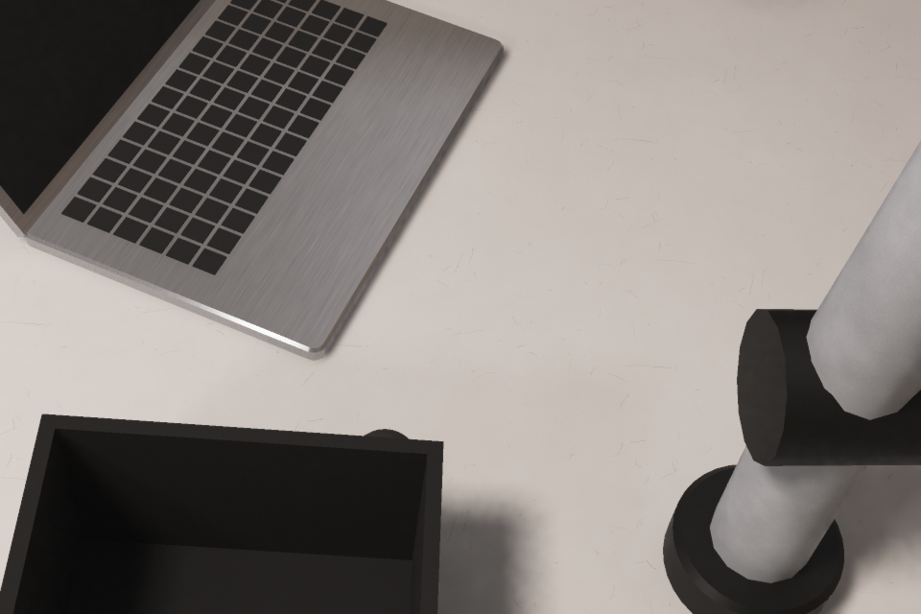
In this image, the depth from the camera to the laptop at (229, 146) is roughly 974 mm.
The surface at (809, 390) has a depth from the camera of 646 mm.
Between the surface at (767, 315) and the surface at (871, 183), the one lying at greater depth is the surface at (871, 183).
